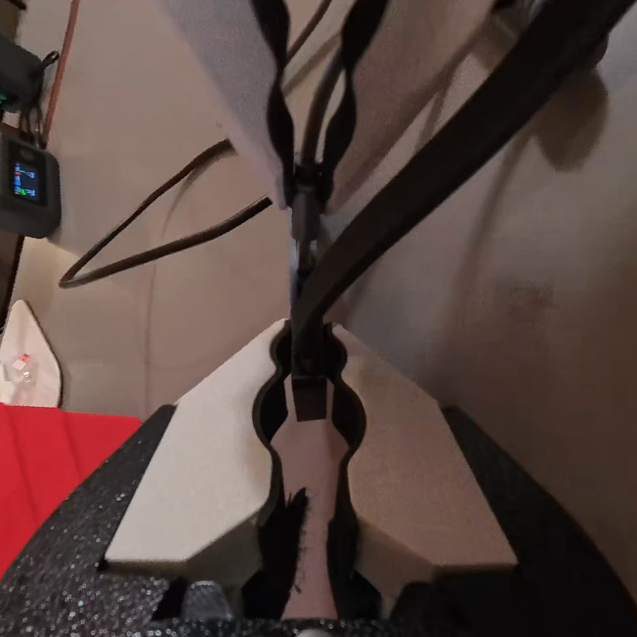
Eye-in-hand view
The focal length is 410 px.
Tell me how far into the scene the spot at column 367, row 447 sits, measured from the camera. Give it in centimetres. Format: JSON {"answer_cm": 8.2}
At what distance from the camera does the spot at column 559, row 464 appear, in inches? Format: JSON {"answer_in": 4.9}
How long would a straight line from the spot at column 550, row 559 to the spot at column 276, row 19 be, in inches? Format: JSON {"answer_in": 4.2}
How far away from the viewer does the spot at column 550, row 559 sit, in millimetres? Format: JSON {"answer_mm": 61}
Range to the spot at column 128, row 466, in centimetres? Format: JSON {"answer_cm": 7.6}
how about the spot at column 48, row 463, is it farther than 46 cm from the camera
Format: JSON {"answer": false}
